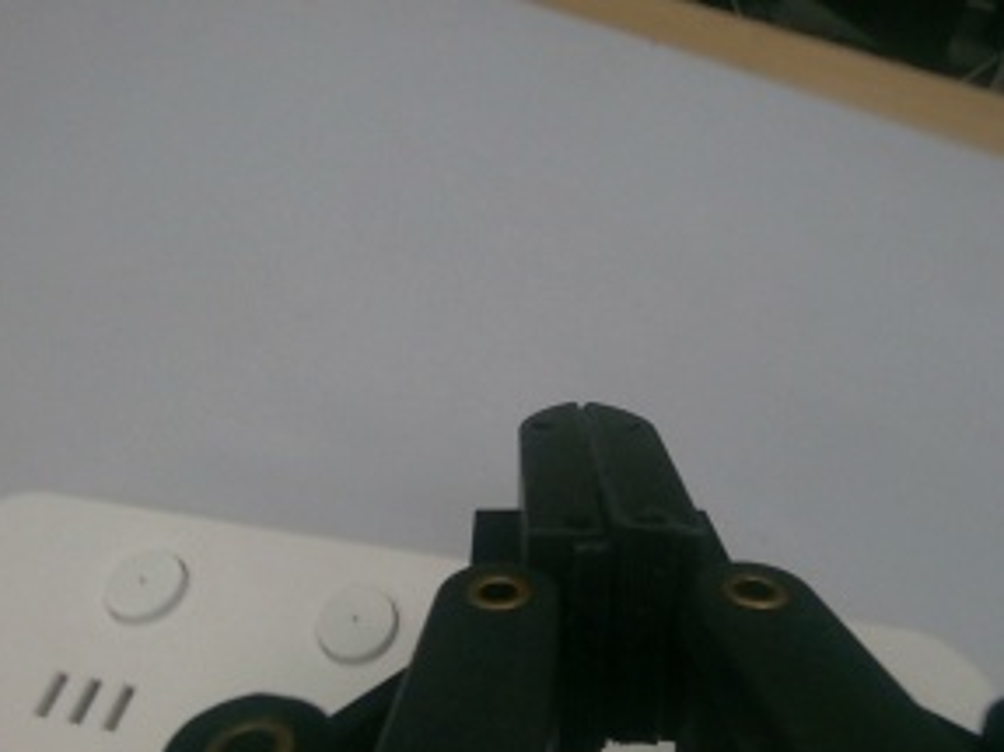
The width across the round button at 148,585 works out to 0.015 m.
